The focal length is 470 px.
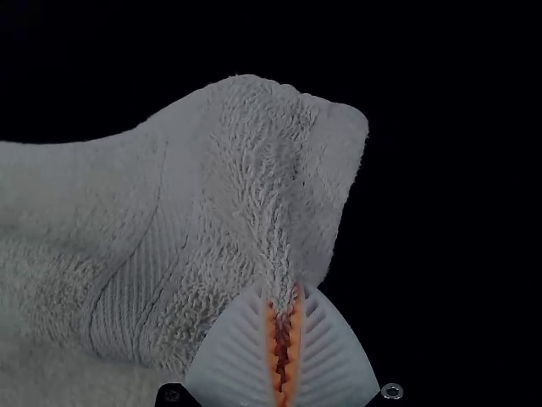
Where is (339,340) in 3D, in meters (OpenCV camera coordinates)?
(0.014, 0.029, 0.103)

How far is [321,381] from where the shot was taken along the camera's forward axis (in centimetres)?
9.5

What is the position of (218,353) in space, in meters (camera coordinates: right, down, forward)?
(-0.013, 0.032, 0.101)

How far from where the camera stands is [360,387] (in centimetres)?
9.3

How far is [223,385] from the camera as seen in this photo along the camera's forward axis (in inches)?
3.72

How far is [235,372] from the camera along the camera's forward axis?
0.318 ft

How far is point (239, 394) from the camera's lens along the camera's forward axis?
0.304 ft

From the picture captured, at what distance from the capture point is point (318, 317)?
0.353 ft

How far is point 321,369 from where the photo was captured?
0.097 m

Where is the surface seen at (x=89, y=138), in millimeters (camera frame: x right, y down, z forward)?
(-119, -46, 271)

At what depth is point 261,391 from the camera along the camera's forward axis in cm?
9.3

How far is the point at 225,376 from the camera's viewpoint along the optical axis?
9.6 centimetres
